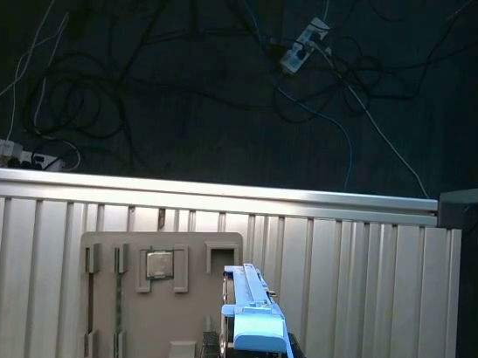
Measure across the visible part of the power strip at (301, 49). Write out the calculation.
Actual size ~ 25.4 cm
Opposite edges: (284, 71), (323, 21)
Apparent size = sqrt((323 - 284)**2 + (71 - 21)**2) = 63 px
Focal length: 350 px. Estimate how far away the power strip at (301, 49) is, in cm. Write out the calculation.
Depth = focal length * actual size / apparent size = 350 * 25.4 / 63 = 141.1 cm
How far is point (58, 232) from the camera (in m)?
0.448
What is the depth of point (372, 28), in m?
1.344
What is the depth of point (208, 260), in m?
0.414
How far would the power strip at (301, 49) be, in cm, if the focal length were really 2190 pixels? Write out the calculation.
Depth = focal length * actual size / apparent size = 2190 * 25.4 / 63 = 883.0 cm
